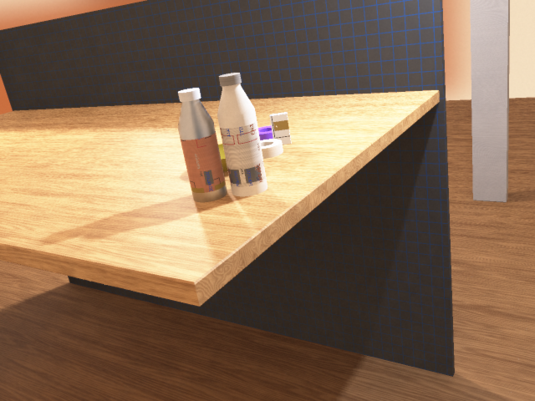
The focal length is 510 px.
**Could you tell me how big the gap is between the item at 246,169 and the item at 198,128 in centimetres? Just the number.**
0.7

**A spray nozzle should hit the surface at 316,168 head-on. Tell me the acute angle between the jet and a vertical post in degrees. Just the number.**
0

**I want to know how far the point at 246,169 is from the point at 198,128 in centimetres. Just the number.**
8.9

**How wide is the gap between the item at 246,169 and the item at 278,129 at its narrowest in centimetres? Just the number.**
21.0

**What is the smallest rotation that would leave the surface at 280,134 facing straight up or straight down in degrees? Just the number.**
90

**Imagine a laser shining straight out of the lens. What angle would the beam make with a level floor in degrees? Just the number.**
21

